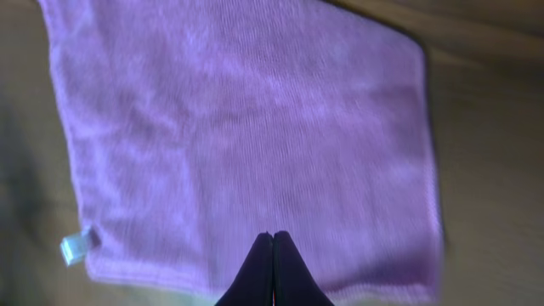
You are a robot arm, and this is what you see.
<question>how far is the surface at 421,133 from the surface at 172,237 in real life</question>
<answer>That's roughly 0.208 metres.</answer>
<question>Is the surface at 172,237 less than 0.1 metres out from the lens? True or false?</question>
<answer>False</answer>
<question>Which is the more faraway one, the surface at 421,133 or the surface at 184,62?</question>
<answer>Probably the surface at 184,62.</answer>
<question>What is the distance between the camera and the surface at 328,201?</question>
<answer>I'd estimate 0.193 metres.</answer>
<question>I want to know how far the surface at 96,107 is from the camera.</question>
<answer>Depth: 0.250 metres.</answer>
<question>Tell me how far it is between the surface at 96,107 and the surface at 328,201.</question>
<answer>Somewhere around 0.220 metres.</answer>
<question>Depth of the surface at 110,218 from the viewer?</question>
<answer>It's 0.256 metres away.</answer>
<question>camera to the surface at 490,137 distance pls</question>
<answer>Estimated at 0.161 metres.</answer>
